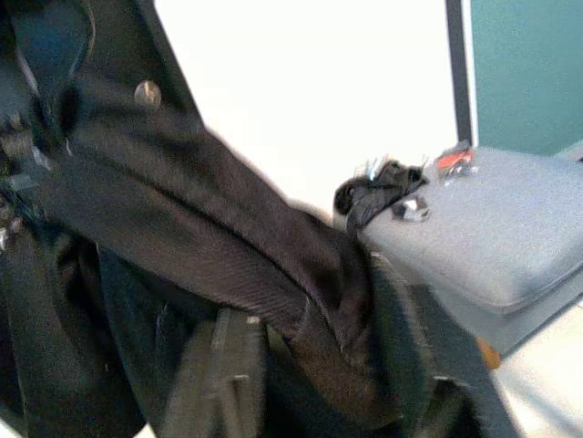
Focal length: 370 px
From the camera's point of view, how much farther is the spot at (381, 17) than the spot at (549, 308)? -> Approx. 22.1 cm.
Say the depth of the spot at (439, 259). -> Approx. 81.9 cm.
From the camera, how far is the spot at (223, 271)? -> Approx. 8.7 cm.
The spot at (549, 308) from the spot at (223, 271), distance? -> Approx. 94.4 cm.
Is the spot at (411, 305) located more distant from the camera compared to the spot at (251, 102)? Reply YES or NO. -> NO.
